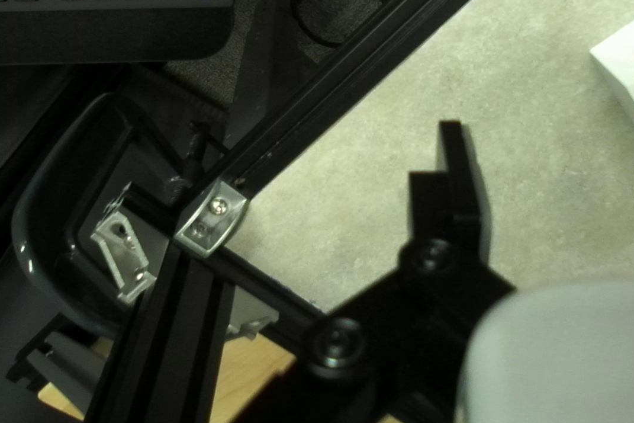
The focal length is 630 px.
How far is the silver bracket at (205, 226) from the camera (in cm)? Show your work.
True span ≈ 3.7 cm
Edges: (188, 249), (234, 189)
Span in pixels = √((234 − 188)² + (249 − 189)²) = 76 px
Depth = focal length × true span ÷ span in pixels = 630 × 3.7 ÷ 76 = 30.7 cm
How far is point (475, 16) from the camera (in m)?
0.274
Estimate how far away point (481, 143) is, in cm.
30.5
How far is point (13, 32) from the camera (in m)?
0.437
